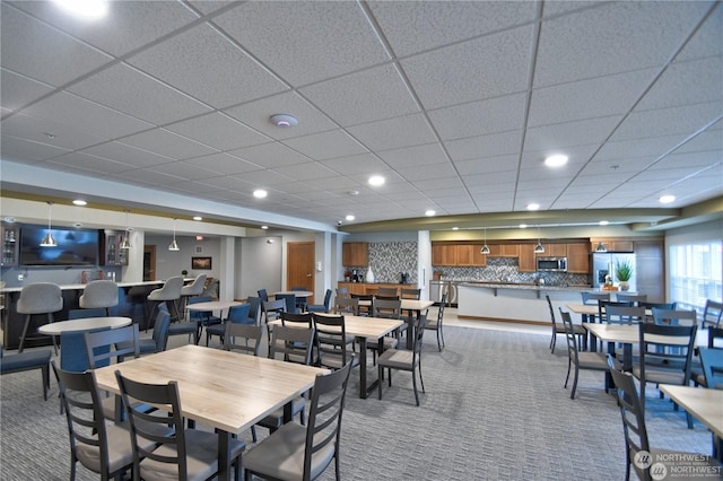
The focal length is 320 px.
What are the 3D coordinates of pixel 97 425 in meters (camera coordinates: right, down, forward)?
(-1.36, 0.96, 1.67)

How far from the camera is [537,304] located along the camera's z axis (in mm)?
7344

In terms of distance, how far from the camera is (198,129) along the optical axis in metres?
2.51

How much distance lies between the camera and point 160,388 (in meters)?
1.54

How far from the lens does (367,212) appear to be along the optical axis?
701 cm

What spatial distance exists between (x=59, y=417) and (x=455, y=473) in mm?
3638

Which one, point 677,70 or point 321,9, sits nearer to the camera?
point 321,9

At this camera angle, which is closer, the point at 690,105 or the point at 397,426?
the point at 690,105

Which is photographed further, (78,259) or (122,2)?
(78,259)

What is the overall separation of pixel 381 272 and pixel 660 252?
7137 millimetres

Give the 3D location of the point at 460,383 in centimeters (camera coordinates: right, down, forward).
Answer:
(122, 176, 397)

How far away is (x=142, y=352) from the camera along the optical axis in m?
3.92

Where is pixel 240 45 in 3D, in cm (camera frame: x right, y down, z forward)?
(-57, -92, 152)

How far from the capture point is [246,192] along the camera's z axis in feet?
15.9

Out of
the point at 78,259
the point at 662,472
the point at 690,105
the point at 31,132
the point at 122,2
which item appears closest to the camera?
the point at 122,2

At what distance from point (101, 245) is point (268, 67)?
31.9 feet

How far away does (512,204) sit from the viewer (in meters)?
6.07

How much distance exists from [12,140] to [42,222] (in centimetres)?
592

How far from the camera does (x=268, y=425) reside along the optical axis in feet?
7.23

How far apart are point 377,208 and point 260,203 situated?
7.30 feet

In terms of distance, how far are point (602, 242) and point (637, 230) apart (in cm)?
75

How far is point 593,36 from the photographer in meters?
1.42

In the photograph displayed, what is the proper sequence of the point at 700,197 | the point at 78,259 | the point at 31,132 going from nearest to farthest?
1. the point at 31,132
2. the point at 700,197
3. the point at 78,259
